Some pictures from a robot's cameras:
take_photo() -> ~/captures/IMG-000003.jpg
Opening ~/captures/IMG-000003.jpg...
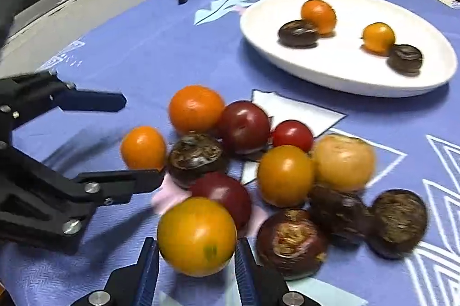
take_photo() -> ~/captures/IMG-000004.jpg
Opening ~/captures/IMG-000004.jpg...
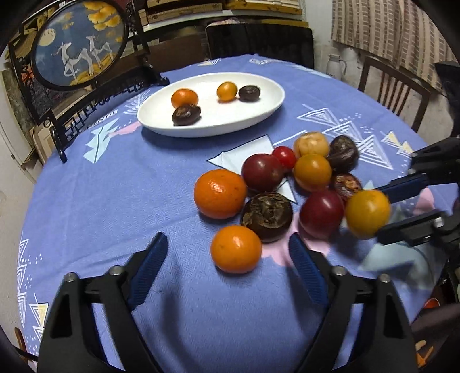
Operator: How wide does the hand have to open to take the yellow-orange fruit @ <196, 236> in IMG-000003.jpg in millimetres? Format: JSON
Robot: {"result_mm": 34}
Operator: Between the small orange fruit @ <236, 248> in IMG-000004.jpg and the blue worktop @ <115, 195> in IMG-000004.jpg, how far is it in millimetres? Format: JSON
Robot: {"result_mm": 173}
